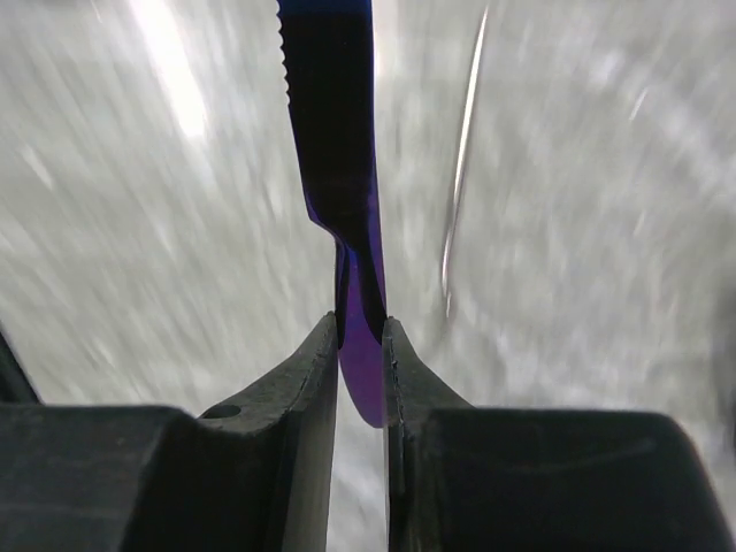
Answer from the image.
Input: Does the gap between the lens and the point at column 406, row 284 exceed 29 in?
Output: no
Input: Tell me which of the point at column 31, row 239 and the point at column 31, row 424 sits nearer to the lens.
Output: the point at column 31, row 424
Input: Given 20 in, is the point at column 90, row 343 nearer the camera than that?
Output: yes
Input: Say the depth of the point at column 43, row 185. [inches]
Output: 11.4 in
Input: How far from the camera would you say the point at column 109, row 85 is? [inches]
Output: 10.9 in
Input: What's the range from the camera to the point at column 524, row 98? [inches]
Output: 11.3 in
